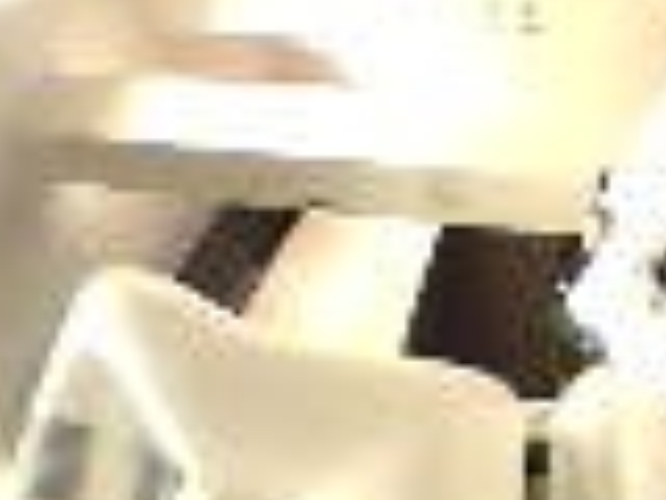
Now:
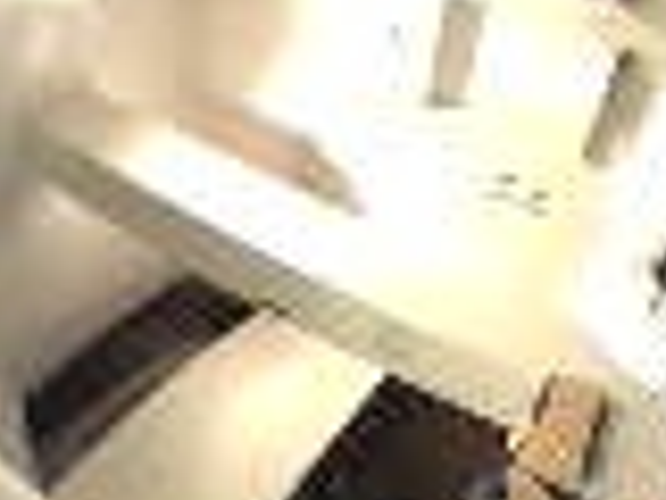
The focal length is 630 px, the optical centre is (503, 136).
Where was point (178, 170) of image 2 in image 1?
[171, 114]
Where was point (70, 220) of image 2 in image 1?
[89, 205]
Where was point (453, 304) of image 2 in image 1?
[477, 138]
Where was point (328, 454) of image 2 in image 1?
[411, 324]
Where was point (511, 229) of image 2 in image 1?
[511, 52]
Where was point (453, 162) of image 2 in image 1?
[433, 8]
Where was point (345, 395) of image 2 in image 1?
[411, 258]
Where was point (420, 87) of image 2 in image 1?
out of view
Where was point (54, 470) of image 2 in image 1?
hidden
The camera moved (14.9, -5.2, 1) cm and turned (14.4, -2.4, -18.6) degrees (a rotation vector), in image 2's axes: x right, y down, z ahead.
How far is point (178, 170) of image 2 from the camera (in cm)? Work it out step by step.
Match in image 1: (171, 114)
Lens distortion: too large to triangulate
Depth ≈ 352.9 cm
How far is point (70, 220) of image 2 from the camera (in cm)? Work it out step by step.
Match in image 1: (89, 205)
Lens distortion: too large to triangulate
Depth ≈ 392.6 cm
